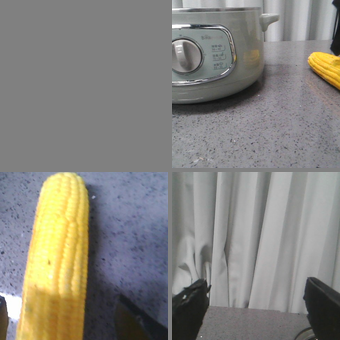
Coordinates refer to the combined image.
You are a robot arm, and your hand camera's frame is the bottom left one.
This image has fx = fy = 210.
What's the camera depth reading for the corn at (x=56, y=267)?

14.1 centimetres

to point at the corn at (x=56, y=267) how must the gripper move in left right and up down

0.3 centimetres left; 1.3 centimetres up

